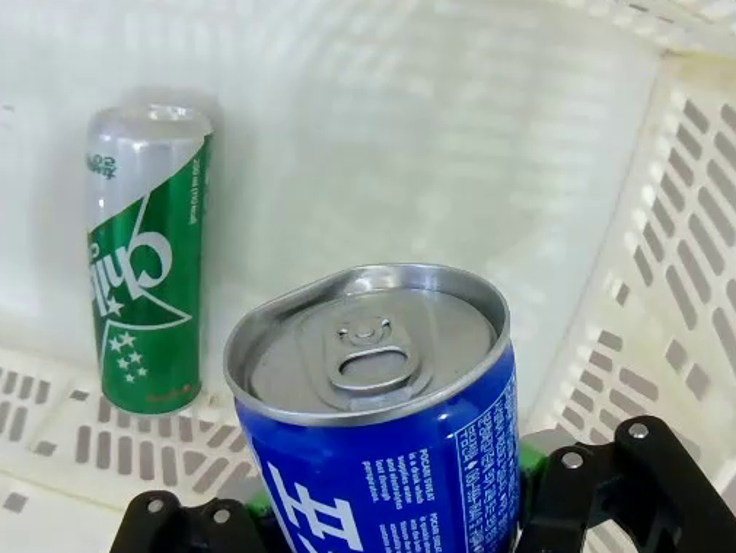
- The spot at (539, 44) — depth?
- 20.8 centimetres.
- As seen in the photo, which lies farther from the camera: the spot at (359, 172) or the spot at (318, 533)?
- The spot at (359, 172).
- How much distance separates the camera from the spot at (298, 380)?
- 9.5 centimetres.
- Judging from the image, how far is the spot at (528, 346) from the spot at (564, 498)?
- 18.6 centimetres.
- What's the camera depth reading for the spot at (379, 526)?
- 8.7 centimetres.
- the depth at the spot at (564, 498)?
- 9.2 centimetres.
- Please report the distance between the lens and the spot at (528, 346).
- 27.1 centimetres.
